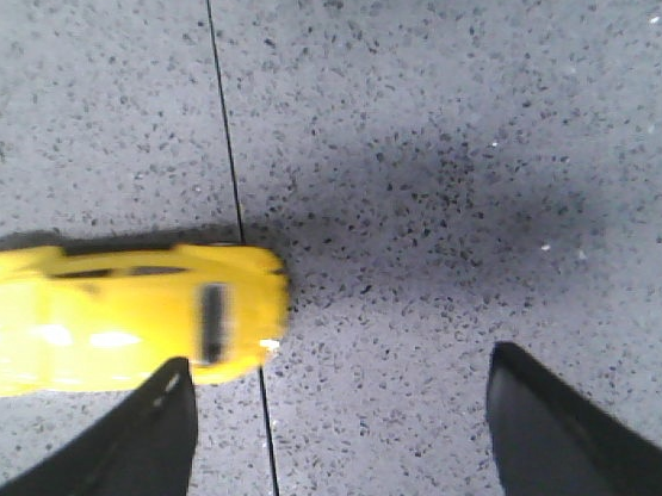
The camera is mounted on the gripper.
Kindly provide the distance between the spot at pixel column 76, row 283 and the point at pixel column 116, row 312.

0.6 inches

For this image, is the spot at pixel column 314, row 147 less than 10 inches away from the camera? Write 1 for yes and 0 for no.

1

I want to know how far the spot at pixel column 332, row 146 is from the camera.

8.3 inches

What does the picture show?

A blurry yellow object with dark patches is at the left on a grey speckled surface with a dark line across it, with two dark gripper fingers at the bottom.

Could you check if the point at pixel column 116, row 312 is closer to the camera than 11 inches? Write 1 for yes and 0 for no.

1

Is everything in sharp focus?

No, the speckled surface is fairly sharp, but the object lying at the left and the gripper fingers are blurry.

